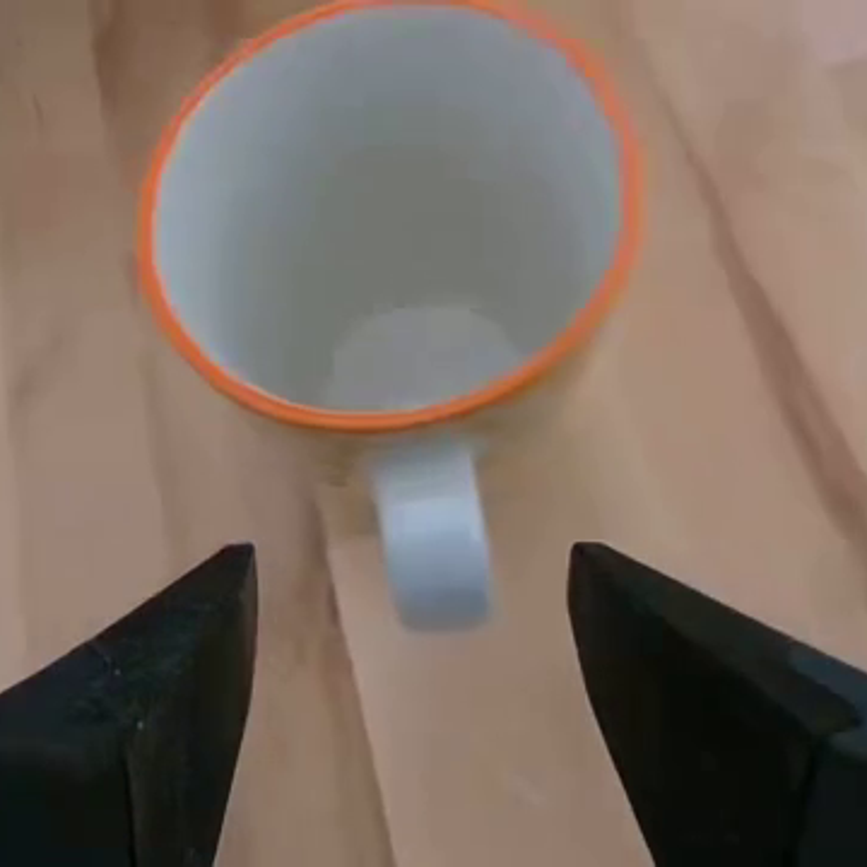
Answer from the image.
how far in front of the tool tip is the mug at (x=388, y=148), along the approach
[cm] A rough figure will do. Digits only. 8
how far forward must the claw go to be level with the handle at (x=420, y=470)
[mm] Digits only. 23
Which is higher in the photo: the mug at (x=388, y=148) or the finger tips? the mug at (x=388, y=148)
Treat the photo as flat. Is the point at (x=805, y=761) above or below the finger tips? below
